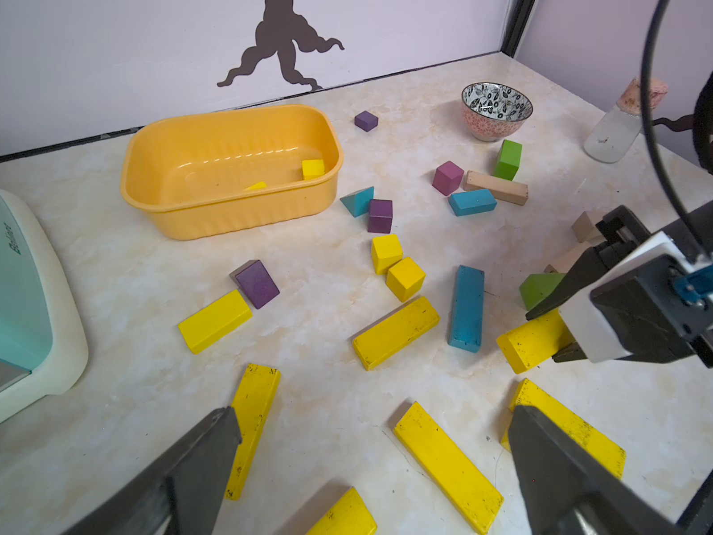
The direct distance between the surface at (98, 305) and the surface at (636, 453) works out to 53 cm.
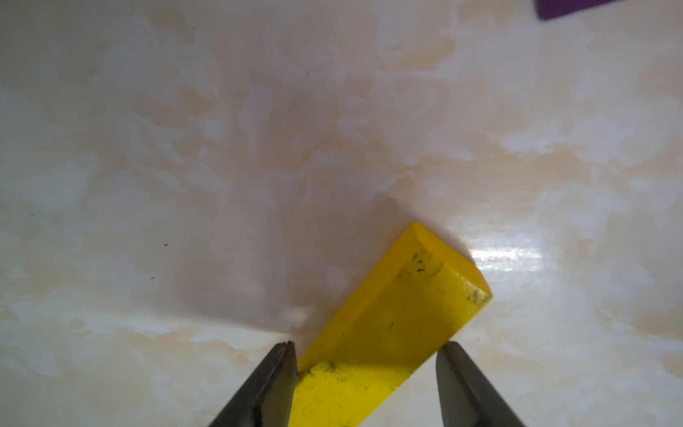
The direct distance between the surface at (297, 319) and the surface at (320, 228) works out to 4 cm.
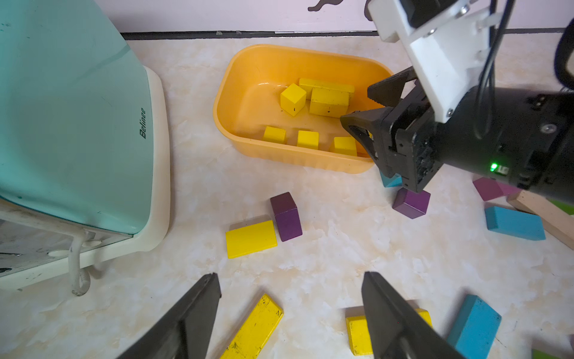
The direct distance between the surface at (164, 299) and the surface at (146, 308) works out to 2 cm.
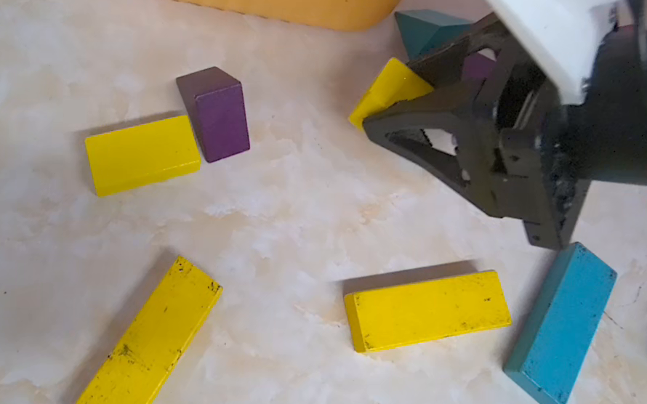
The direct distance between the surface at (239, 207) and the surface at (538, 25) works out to 17 cm.
